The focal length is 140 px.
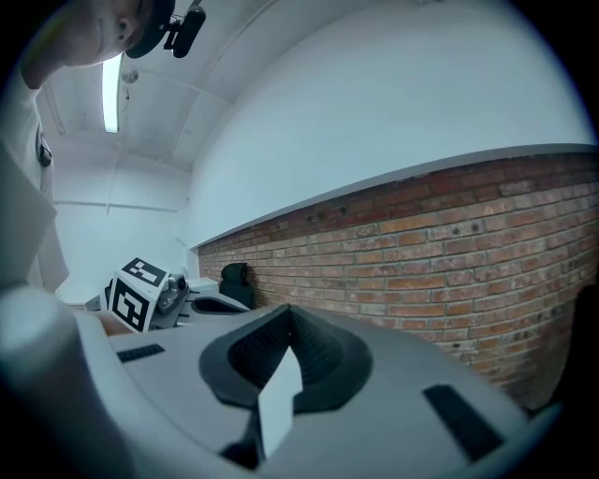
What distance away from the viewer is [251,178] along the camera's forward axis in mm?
858

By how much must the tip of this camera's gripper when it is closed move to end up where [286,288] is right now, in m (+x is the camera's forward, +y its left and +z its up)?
(0.726, 0.059, -0.253)

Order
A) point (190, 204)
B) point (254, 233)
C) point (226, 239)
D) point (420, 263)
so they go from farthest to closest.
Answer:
1. point (190, 204)
2. point (226, 239)
3. point (254, 233)
4. point (420, 263)

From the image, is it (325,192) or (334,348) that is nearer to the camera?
(334,348)

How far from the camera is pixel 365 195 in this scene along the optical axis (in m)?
0.567

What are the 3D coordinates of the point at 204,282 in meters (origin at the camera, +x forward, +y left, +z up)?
(1.168, 0.879, -0.414)

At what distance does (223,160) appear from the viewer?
1191 millimetres

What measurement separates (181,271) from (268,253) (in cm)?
197.1

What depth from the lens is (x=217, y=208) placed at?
3.925 feet

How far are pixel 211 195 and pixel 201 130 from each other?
1.209 meters

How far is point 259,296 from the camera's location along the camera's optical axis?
99.4cm

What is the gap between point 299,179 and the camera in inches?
24.21

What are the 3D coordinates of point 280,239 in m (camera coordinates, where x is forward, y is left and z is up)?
(0.877, 0.108, -0.010)

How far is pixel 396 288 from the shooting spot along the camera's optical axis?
47.8cm

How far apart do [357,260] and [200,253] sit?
228.8 centimetres

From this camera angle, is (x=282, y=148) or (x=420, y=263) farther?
(x=282, y=148)

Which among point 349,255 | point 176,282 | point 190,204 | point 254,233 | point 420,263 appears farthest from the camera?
point 190,204

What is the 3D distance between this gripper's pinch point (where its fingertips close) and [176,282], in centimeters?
17.3

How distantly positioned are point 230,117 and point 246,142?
0.780 meters

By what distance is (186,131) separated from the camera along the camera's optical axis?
1.416 m

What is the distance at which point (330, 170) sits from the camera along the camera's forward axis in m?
0.522

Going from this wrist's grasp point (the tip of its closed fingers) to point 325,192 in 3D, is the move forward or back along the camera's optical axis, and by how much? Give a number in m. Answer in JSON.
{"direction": "forward", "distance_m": 0.432}

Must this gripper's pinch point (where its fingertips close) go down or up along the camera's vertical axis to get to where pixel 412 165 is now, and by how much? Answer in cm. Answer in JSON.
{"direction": "up", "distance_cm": 28.4}

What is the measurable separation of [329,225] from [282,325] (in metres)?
0.614

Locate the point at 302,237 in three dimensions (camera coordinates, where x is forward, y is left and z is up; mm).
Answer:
(772, -28, 6)

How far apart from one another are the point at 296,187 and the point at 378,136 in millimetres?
397

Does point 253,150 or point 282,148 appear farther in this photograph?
point 253,150
